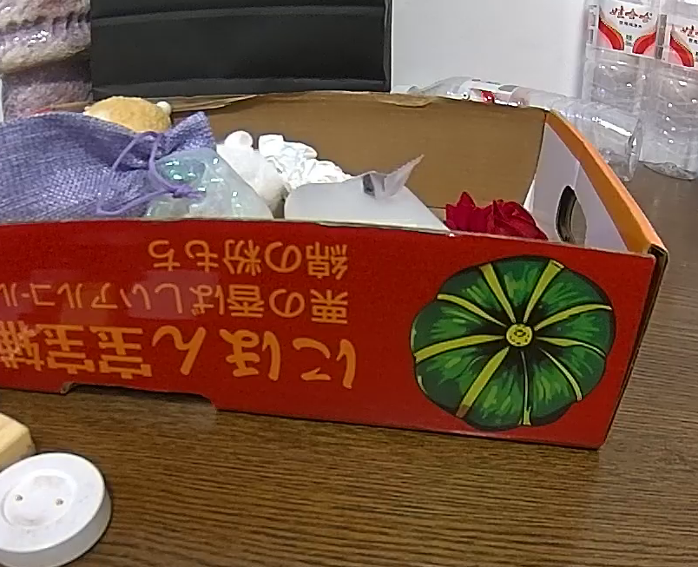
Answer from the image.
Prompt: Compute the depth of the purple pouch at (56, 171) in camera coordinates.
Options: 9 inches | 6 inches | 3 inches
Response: 9 inches

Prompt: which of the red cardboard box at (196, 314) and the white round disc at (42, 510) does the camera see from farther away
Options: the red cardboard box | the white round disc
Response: the red cardboard box

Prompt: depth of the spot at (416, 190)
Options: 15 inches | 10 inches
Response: 15 inches

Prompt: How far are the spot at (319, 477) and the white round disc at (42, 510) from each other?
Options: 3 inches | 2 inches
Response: 3 inches

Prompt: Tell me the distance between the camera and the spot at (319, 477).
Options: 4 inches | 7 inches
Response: 7 inches

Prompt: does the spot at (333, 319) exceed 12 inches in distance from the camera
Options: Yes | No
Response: No

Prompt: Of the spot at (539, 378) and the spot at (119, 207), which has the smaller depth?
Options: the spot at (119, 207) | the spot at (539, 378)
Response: the spot at (539, 378)

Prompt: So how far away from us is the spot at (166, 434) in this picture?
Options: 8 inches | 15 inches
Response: 8 inches

